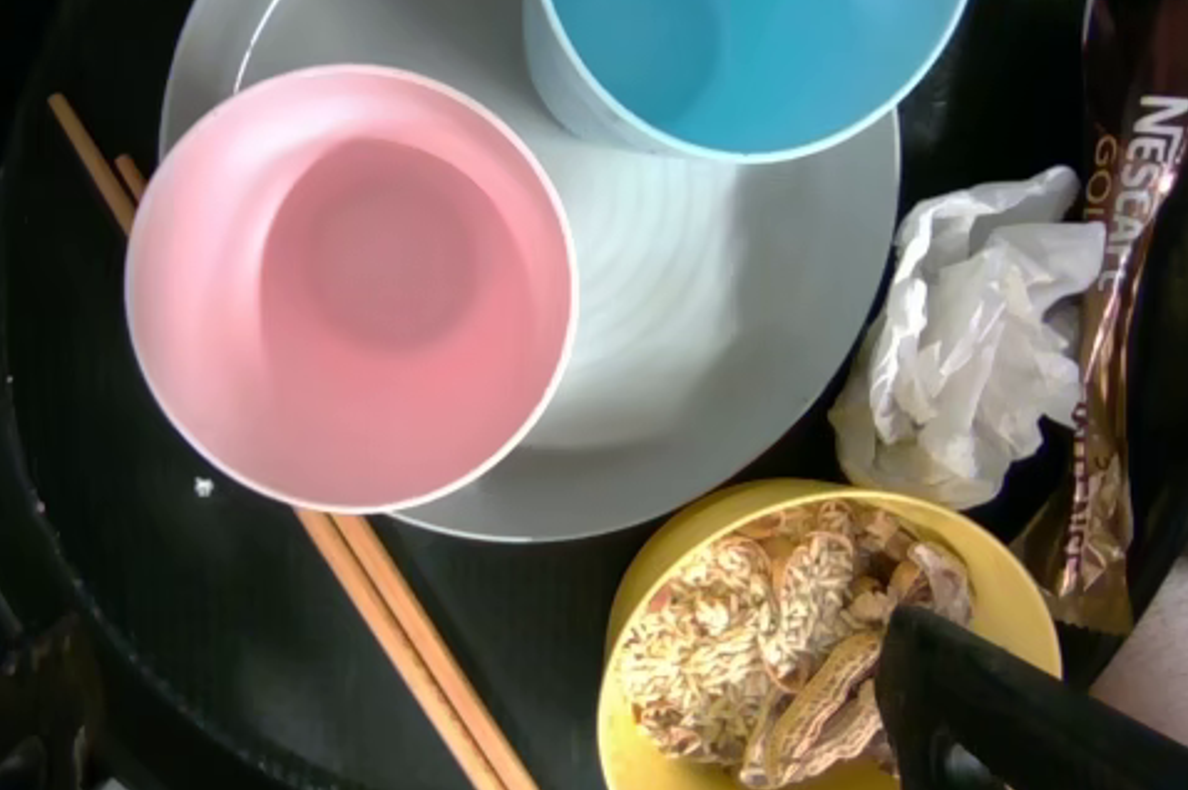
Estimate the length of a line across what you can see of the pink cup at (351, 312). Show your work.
Real size ~ 7.5 cm
Edges: (351, 65), (351, 510)
Apparent size = 510 - 65 = 445 px
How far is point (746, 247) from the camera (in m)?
0.23
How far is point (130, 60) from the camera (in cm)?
21.0
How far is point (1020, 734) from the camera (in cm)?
7.1
